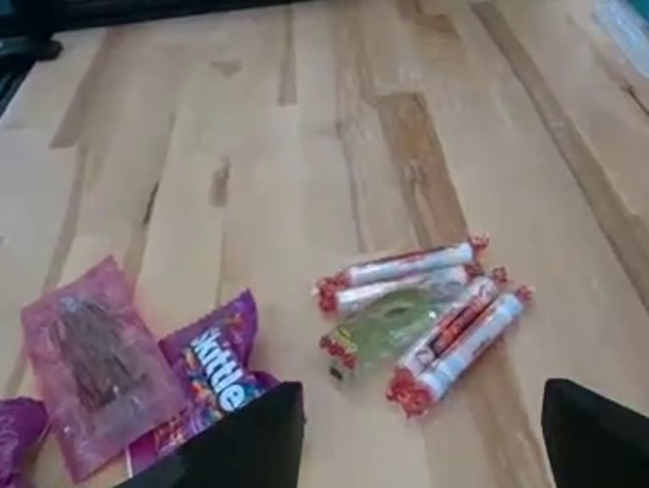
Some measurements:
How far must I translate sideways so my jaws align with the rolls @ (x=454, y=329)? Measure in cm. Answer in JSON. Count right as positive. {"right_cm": 2.4}
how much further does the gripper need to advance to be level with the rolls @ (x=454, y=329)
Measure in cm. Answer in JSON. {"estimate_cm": 13.2}
